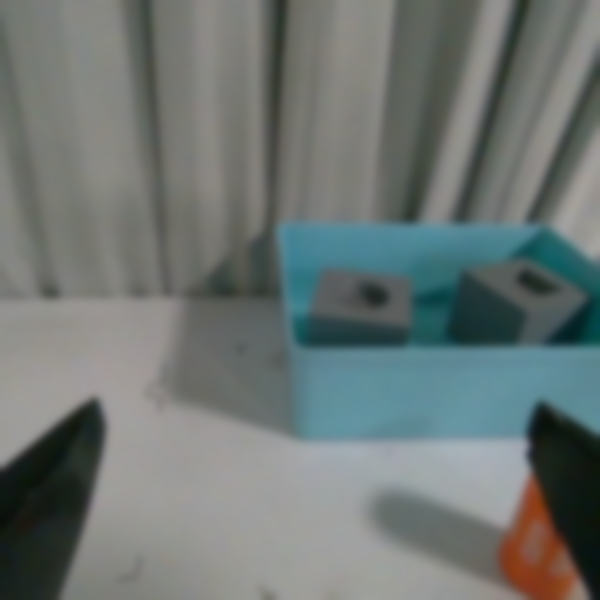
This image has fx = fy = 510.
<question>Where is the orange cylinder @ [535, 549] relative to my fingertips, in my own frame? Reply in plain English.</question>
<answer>Looks like 6.2 inches to the right, 8.5 inches down and 4.4 inches forward.</answer>
